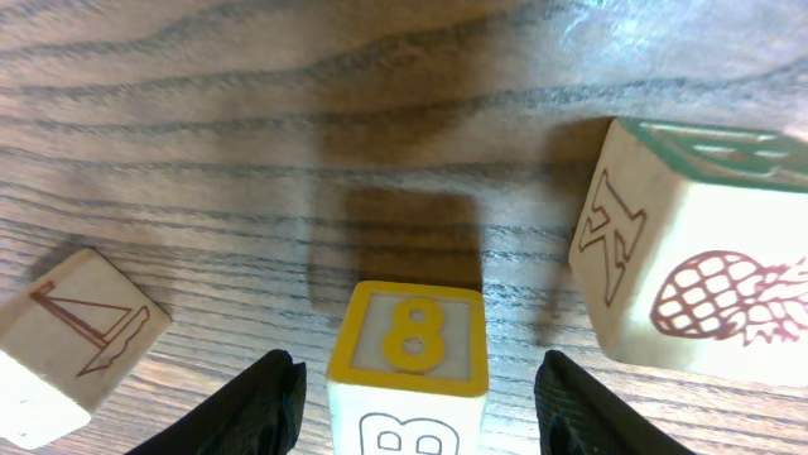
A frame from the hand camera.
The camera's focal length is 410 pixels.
Is the pointing axis of your fingers within 4 cm of the sailboat cube at 77,331? nope
How far must the arm move sideways so the gripper is aligned with the pineapple cube at 701,273? right: 3.9 cm
Which vertical adjustment, up or down in the camera picture, aims the jaws straight at the pineapple cube at 701,273? up
